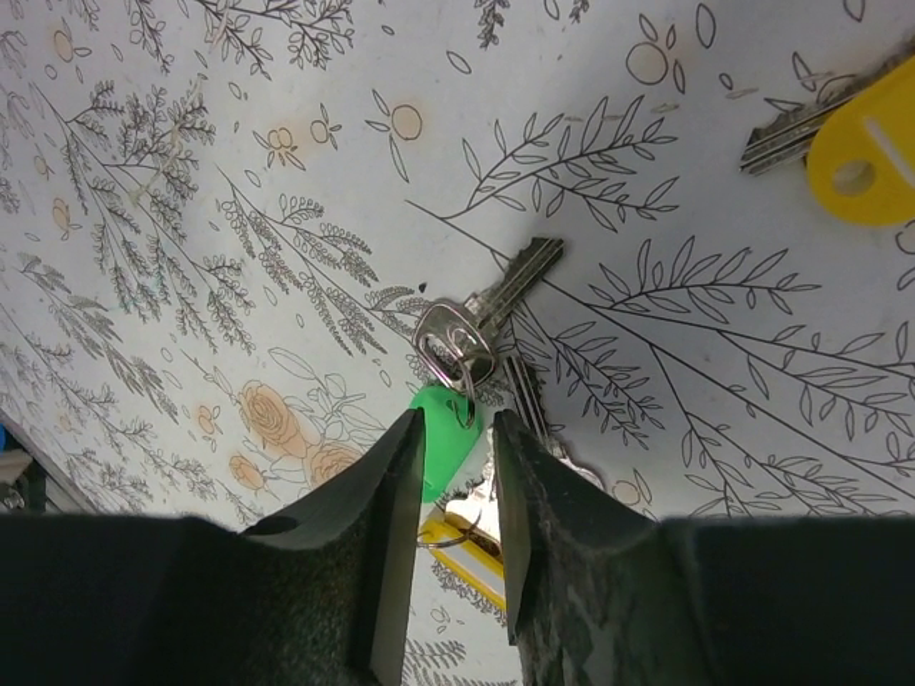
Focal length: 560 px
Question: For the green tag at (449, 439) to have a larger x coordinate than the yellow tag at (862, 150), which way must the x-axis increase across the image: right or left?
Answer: left

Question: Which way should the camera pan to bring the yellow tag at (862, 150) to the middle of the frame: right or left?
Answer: right

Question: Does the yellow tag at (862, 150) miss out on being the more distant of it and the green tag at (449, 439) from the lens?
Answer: yes

